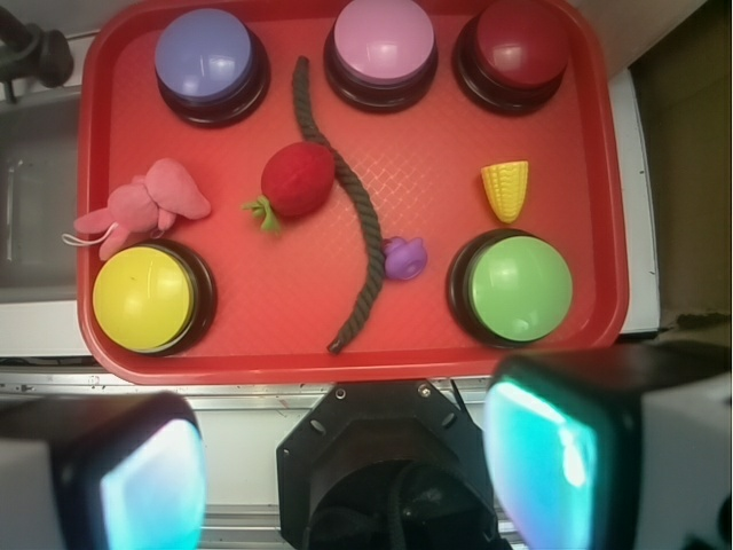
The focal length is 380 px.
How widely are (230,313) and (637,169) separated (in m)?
0.366

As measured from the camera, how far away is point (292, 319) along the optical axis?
29.1 cm

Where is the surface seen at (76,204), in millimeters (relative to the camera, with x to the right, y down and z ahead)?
(-224, -63, 298)

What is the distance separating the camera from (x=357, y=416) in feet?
0.891

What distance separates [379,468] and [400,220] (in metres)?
0.176

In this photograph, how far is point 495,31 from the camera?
0.272 meters

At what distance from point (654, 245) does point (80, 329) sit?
477 millimetres

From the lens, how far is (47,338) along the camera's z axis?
29.4cm

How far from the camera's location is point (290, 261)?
0.293 m

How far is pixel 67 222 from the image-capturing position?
0.299 meters

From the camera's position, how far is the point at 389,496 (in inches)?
7.87

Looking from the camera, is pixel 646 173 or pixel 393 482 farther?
pixel 646 173

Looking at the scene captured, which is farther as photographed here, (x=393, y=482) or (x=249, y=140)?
(x=249, y=140)

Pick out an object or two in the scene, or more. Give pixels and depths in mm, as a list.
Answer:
- corn-shaped toy [505,189]: 272 mm
- purple button [206,54]: 265 mm
- red button [521,44]: 271 mm
- yellow button [143,298]: 257 mm
- pink button [384,41]: 267 mm
- red tray [102,114]: 292 mm

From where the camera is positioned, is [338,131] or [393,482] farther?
[338,131]

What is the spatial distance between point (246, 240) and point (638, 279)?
0.328 m

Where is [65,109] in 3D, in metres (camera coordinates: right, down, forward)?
(-0.245, -0.148, 0.305)

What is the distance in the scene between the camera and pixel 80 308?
0.277m
